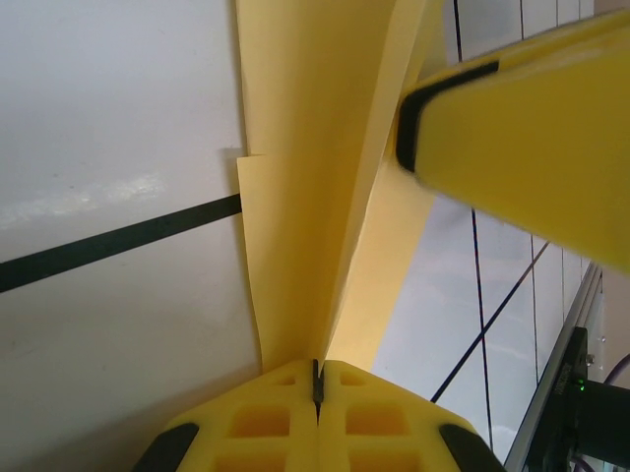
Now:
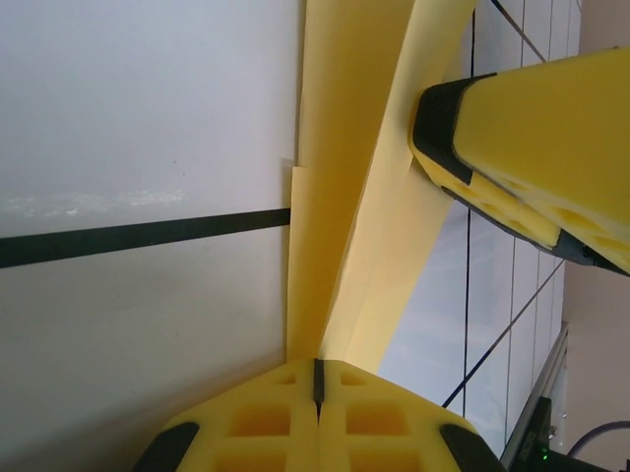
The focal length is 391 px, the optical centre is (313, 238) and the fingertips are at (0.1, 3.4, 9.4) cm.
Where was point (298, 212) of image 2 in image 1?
[252, 205]
